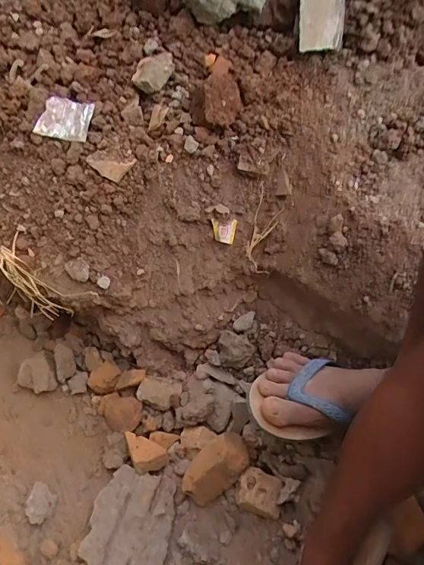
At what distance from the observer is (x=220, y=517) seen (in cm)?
65.8

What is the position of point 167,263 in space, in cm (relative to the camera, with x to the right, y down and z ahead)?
(-6.4, -2.8, 63.1)

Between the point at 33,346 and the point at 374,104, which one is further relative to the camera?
the point at 33,346

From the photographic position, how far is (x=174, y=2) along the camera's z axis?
2.120 feet

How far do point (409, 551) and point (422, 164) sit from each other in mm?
509

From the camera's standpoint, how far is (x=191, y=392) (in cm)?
70.2

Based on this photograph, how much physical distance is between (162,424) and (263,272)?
29.4 centimetres

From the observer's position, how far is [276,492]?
62.1 cm

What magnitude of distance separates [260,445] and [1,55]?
70.6cm

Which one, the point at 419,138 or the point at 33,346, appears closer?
the point at 419,138

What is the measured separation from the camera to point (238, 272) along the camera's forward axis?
637mm

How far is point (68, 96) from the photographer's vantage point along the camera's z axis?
0.633m

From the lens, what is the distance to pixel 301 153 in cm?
58.6

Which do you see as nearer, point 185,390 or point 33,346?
point 185,390

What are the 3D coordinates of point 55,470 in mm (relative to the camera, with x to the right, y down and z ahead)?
(-251, 301, 699)

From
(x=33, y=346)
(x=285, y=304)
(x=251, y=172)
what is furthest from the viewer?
(x=33, y=346)

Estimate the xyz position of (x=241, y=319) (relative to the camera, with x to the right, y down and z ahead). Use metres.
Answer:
(0.045, 0.056, 0.670)

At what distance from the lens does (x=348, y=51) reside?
601 millimetres

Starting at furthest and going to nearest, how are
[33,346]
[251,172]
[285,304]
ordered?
[33,346]
[285,304]
[251,172]

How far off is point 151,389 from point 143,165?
34.6 cm

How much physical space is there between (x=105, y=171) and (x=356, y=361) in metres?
0.462

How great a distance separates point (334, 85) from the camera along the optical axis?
0.601 meters

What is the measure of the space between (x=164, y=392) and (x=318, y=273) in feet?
1.009
